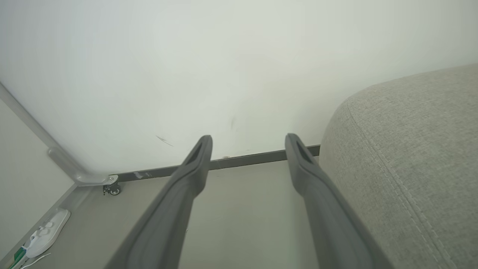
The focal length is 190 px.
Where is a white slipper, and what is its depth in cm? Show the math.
Position in the image: (48, 231)
Edges: (40, 226), (55, 241)
Span in pixels = sqrt((55 - 40)^2 + (241 - 226)^2) = 21 px
Actual span ≈ 7.4 cm
Distance = focal length * actual span / span in pixels = 190 * 7.4 / 21 = 67.0 cm
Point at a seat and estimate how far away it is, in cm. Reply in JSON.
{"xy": [411, 168], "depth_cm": 15.1}
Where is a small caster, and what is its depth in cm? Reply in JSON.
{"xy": [112, 189], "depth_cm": 74.0}
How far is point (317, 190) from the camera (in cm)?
7.5
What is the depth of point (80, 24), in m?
0.446
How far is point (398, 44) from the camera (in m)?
0.408
